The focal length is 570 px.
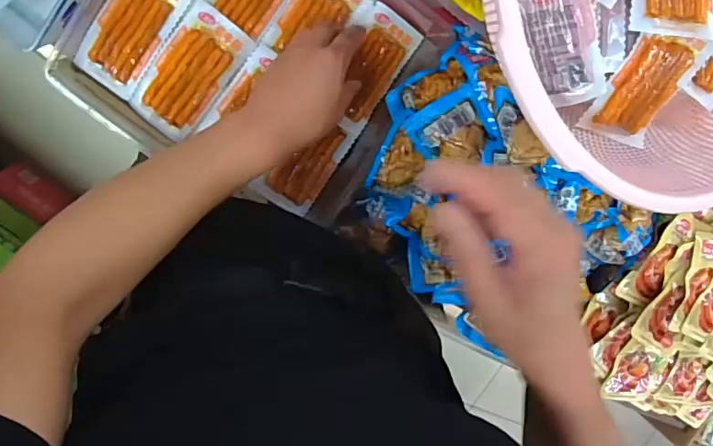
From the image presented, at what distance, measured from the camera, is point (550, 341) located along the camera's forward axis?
0.288 m

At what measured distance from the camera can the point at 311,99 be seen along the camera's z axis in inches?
16.06

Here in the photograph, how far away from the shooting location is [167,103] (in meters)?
0.495

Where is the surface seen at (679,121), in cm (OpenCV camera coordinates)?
(28.5, -8.3, 44.0)

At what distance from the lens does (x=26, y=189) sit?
3.851 feet

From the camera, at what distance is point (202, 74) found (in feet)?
1.623

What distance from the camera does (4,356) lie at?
266mm

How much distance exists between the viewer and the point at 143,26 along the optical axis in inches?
18.56

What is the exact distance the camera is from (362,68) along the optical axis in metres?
0.516

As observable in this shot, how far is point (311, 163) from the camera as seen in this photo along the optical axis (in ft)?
1.820
